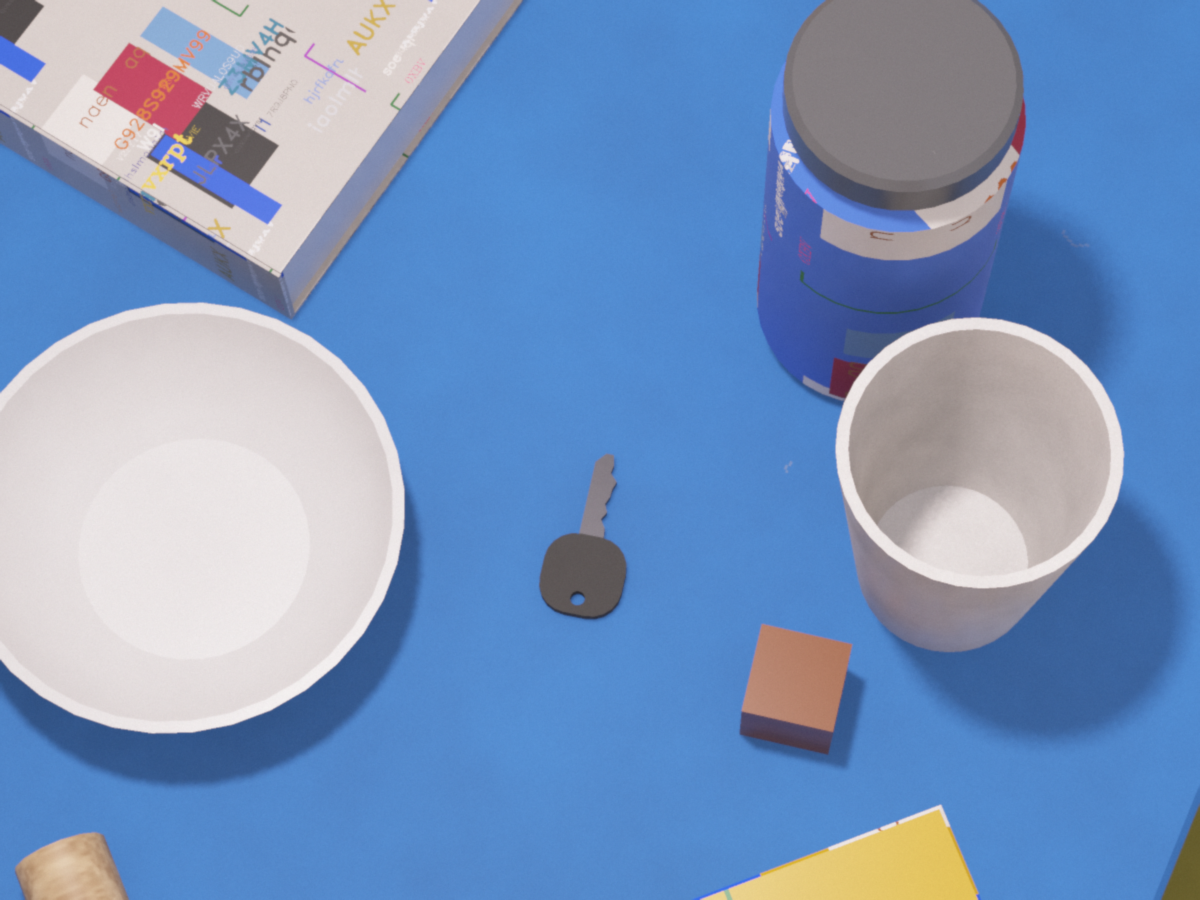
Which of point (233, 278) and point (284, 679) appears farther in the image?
point (233, 278)

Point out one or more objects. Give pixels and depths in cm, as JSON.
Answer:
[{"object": "cube", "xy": [794, 689], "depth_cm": 82.6}, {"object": "jar", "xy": [884, 179], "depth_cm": 74.3}]

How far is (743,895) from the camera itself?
66.4cm

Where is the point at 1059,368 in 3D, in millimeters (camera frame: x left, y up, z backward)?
(-115, 20, -786)

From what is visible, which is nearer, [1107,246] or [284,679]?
[284,679]

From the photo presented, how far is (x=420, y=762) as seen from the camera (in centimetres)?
84.6

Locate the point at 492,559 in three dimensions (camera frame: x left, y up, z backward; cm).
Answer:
(3.0, -3.0, -86.5)

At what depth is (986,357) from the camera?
0.798 metres

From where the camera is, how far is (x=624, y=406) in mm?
880

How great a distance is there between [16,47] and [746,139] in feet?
0.686

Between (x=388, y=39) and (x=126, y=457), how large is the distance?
0.138 meters

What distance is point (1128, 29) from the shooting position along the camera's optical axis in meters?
0.916

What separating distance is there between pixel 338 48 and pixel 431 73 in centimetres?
2.8

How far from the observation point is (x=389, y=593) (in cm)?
86.3

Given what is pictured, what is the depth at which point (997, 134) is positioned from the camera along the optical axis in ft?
2.449

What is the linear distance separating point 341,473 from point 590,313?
3.42 inches

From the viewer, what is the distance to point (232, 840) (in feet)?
2.756
